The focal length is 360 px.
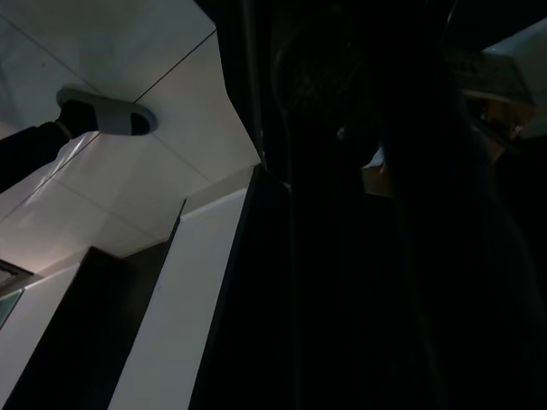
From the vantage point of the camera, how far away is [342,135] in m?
0.068

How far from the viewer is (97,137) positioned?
1.087 meters

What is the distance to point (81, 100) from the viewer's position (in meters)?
0.944

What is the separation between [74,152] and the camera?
116.3cm

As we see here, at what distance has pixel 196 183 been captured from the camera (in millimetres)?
1190

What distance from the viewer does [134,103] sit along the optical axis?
3.151 feet

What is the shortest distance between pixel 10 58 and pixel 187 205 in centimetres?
60.3

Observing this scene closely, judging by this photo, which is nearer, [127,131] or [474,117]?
[474,117]

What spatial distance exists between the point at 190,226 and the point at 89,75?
19.29 inches

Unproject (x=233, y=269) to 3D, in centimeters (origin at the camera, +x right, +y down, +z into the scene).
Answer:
(-9.5, 15.4, 85.8)

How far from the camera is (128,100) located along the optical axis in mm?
952

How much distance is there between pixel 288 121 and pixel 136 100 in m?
0.982

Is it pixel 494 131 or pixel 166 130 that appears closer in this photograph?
pixel 494 131

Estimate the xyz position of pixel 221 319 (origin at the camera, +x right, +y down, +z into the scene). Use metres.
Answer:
(-0.114, 0.253, 0.790)

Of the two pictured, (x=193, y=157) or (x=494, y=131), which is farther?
(x=193, y=157)

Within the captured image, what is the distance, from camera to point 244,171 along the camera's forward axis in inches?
42.59

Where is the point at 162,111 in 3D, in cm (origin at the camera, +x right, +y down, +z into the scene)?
(-29.3, -24.7, 96.5)

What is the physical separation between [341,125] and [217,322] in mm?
787

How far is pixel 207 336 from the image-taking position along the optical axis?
79.0cm

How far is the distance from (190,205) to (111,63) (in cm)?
48.9

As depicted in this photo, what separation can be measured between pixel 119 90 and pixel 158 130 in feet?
0.458
